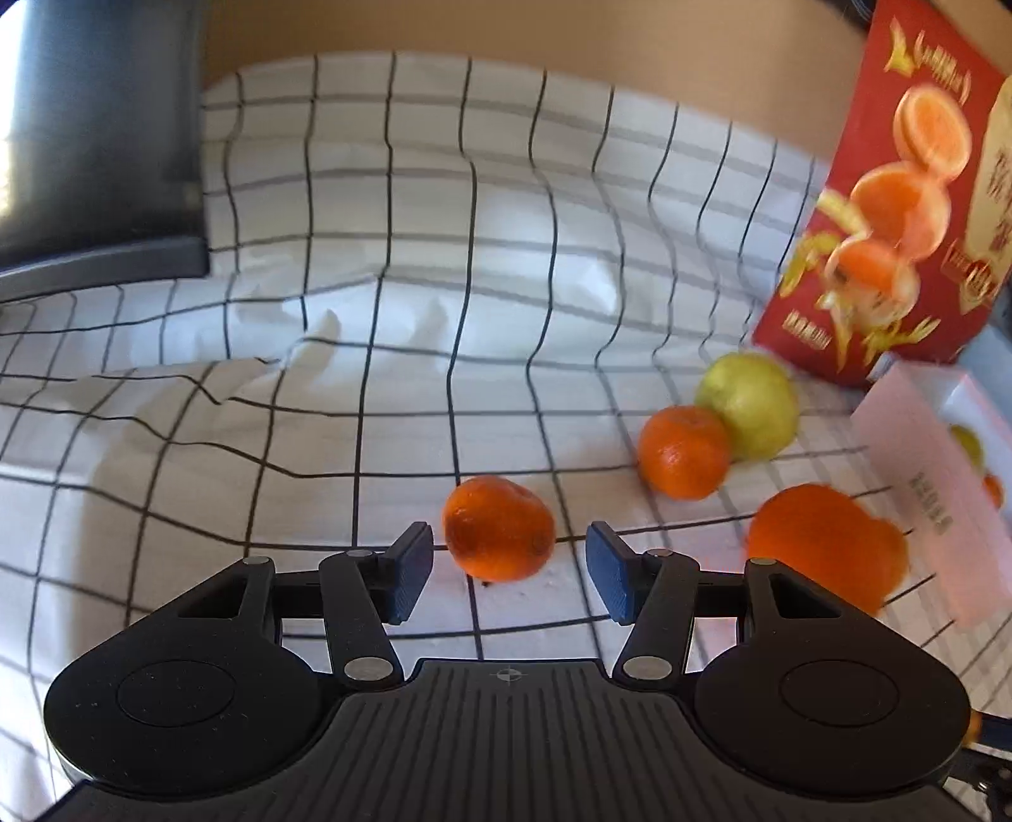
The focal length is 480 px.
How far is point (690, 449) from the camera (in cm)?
20.7
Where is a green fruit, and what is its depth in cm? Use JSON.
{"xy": [746, 389], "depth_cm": 22.5}
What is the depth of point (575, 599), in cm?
18.7
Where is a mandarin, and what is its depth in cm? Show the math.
Location: (500, 532)
Opposite edges: (444, 528), (554, 528)
Apparent size = 554 - 444 = 110 px
Physical size ≈ 4.1 cm
Distance from the camera = focal length · physical size / apparent size = 480 · 4.1 / 110 = 17.9 cm
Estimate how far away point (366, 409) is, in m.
0.240
